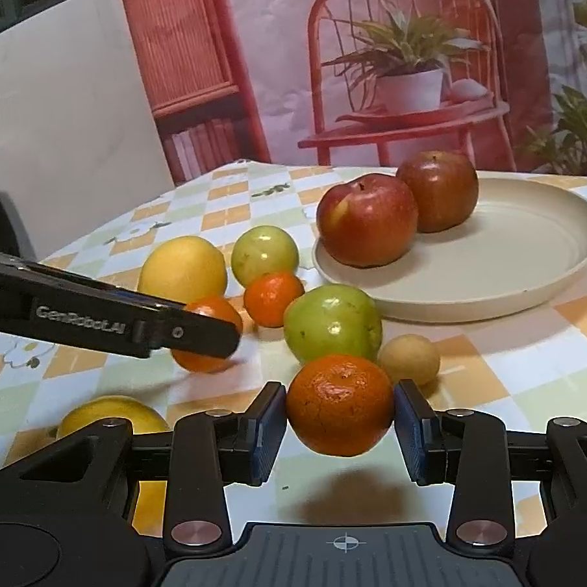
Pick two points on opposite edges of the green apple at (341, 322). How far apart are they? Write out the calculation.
True size ~ 4.7 cm
Edges: (284, 325), (380, 320)
Size in pixels = sqrt((380 - 284)**2 + (325 - 320)**2) = 96 px
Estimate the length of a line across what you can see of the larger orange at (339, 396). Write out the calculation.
True size ~ 3.0 cm
Edges: (339, 354), (339, 456)
Size in pixels = 456 - 354 = 102 px
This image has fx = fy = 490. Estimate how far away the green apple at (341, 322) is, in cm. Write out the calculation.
Distance from the camera = focal length * true size / size in pixels = 490 * 4.7 / 96 = 24.0 cm
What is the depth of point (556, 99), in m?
0.96
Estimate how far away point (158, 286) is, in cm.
29.2
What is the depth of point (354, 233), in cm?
30.3
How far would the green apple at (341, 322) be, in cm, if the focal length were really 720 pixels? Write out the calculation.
Distance from the camera = focal length * true size / size in pixels = 720 * 4.7 / 96 = 35.2 cm
